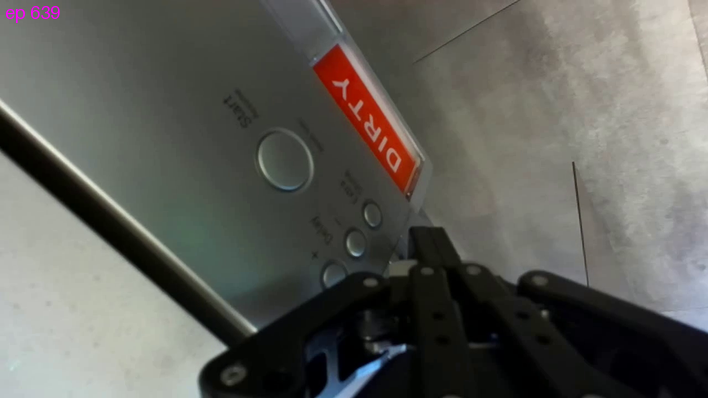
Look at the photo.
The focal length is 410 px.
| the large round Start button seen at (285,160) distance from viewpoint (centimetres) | 13.6 |
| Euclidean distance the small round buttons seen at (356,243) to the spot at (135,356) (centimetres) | 7.9 |
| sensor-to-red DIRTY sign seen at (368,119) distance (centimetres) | 19.2 |
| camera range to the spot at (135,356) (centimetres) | 9.6 |
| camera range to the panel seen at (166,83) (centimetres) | 11.4 |
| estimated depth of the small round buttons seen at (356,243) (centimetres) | 15.1 |
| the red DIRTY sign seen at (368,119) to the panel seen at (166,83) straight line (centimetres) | 9.8 |
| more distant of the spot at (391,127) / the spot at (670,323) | spot at (391,127) |
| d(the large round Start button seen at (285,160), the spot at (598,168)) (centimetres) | 86.4 |
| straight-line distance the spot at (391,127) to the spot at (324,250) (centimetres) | 9.2 |
